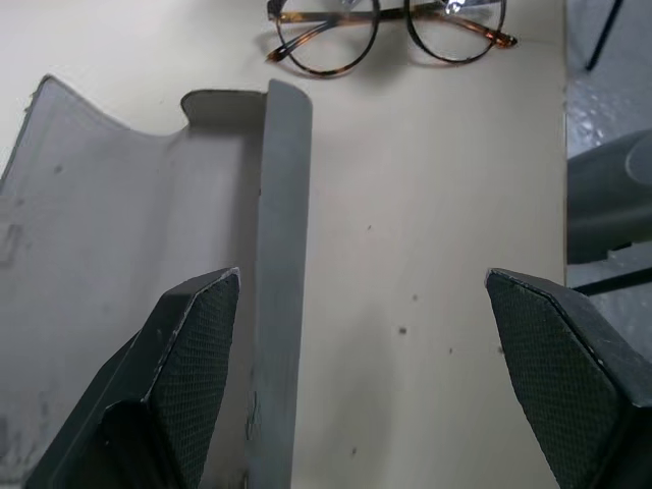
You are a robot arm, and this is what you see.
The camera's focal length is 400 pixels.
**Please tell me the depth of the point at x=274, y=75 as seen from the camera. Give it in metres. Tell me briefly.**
The point at x=274, y=75 is at a depth of 0.222 m.

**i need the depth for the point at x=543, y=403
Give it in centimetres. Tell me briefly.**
The point at x=543, y=403 is at a depth of 7.6 cm.

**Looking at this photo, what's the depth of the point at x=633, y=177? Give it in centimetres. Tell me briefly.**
Along the camera's viewing axis, the point at x=633, y=177 is 31.6 cm out.

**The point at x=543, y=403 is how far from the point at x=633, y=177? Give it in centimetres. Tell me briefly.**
The point at x=633, y=177 and the point at x=543, y=403 are 32.5 cm apart.

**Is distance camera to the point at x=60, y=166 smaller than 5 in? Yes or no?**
No.

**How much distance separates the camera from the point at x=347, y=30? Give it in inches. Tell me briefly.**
The camera is separated from the point at x=347, y=30 by 9.1 in.

